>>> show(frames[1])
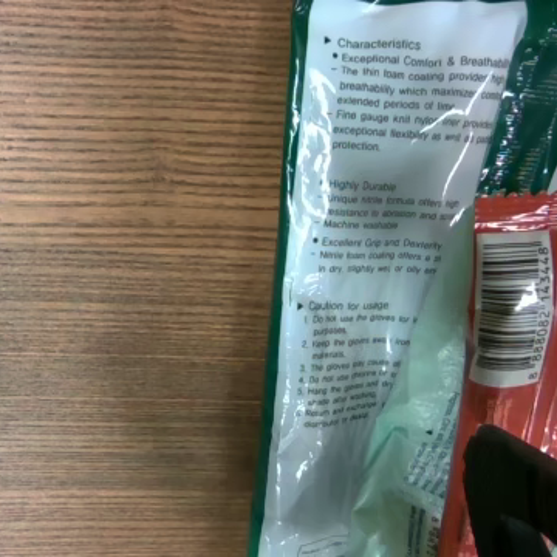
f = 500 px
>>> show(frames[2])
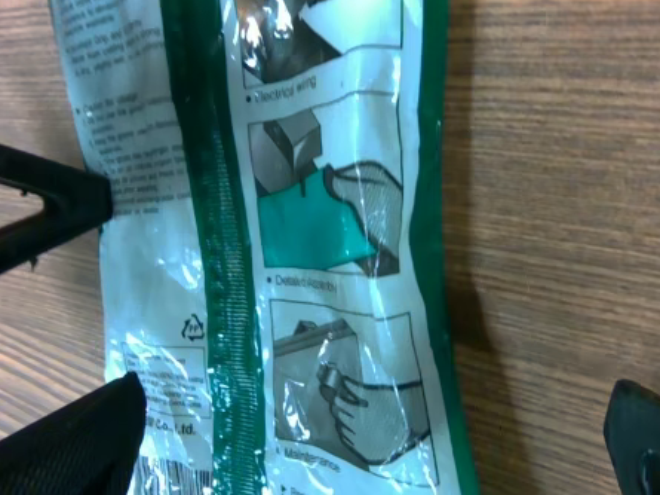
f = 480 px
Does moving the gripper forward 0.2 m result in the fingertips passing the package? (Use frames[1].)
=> Yes.
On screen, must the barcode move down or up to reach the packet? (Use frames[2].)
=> up
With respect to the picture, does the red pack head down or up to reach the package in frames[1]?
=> up
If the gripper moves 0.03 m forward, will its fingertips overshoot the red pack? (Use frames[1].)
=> Yes.
